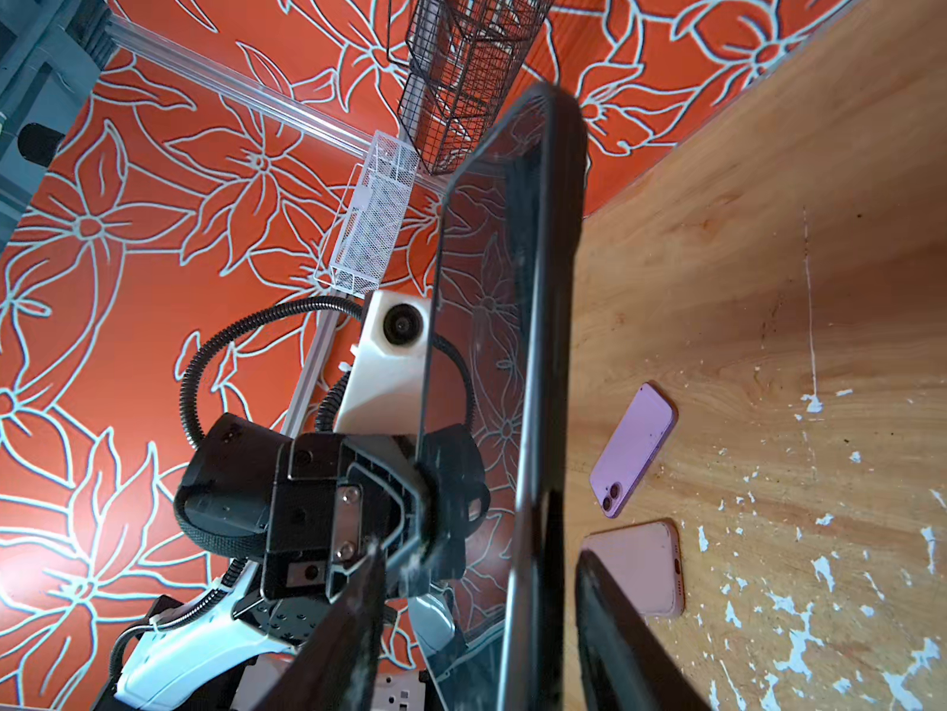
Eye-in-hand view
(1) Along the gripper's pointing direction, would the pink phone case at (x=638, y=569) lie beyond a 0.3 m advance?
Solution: No
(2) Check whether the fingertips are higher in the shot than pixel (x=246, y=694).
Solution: Yes
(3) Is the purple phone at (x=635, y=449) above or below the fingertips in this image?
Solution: Above
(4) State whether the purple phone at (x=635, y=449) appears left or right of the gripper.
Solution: Right
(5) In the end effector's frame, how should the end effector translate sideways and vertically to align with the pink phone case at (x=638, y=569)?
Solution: 0.161 m right, 0.278 m down
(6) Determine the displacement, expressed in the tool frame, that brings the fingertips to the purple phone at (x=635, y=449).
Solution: 0.184 m right, 0.221 m down, 0.296 m forward
